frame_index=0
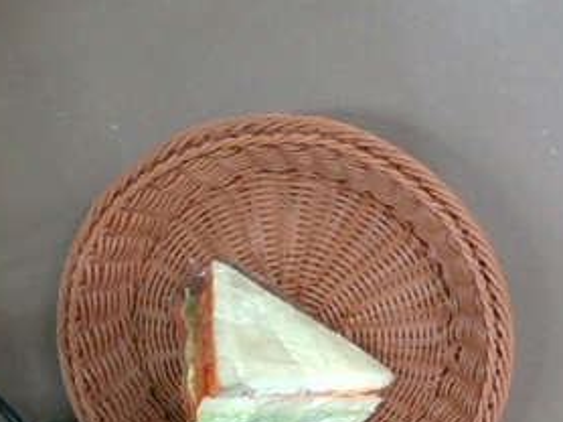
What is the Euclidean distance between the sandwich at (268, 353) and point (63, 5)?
26.6 centimetres.
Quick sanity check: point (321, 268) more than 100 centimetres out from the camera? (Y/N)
N.
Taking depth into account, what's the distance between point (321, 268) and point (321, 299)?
2.1 centimetres.
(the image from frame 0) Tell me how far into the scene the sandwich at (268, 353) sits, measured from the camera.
46.1 centimetres.
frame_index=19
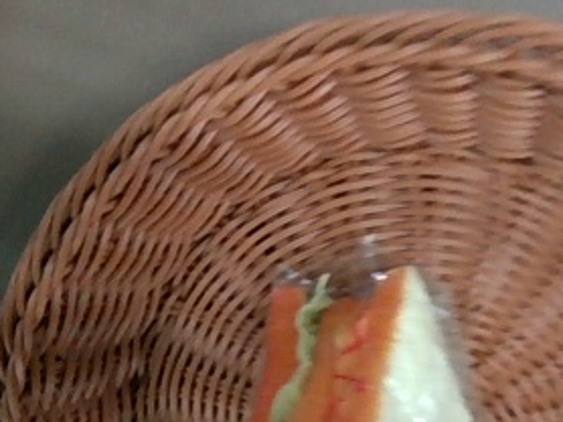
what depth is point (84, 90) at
30.5 centimetres.
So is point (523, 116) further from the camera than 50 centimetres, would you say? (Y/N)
N.
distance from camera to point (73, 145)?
30.7 centimetres.
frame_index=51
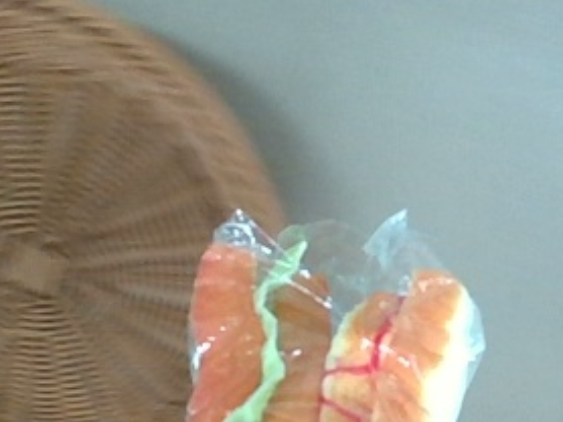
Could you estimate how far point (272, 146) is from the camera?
43.7 centimetres.
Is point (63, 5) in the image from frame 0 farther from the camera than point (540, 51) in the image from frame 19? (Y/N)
Y.
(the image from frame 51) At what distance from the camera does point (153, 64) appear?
38.3 centimetres.
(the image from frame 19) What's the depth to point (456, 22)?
22.9 centimetres.
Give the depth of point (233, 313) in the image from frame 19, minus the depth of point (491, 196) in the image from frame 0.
-23.2 centimetres.
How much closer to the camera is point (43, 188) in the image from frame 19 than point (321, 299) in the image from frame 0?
22.7 centimetres.
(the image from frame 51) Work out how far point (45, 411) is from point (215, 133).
21.2 centimetres.
